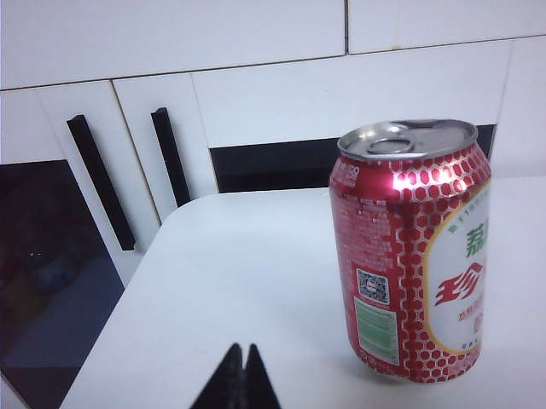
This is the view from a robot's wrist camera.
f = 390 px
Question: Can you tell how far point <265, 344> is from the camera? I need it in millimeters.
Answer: 217 millimeters.

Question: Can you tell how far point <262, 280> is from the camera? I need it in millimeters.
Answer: 260 millimeters.

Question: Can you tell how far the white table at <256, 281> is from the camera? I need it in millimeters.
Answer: 260 millimeters.

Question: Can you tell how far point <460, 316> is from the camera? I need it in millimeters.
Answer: 167 millimeters.

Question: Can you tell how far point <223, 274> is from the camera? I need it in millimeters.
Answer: 270 millimeters.

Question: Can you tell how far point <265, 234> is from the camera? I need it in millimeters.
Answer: 304 millimeters.

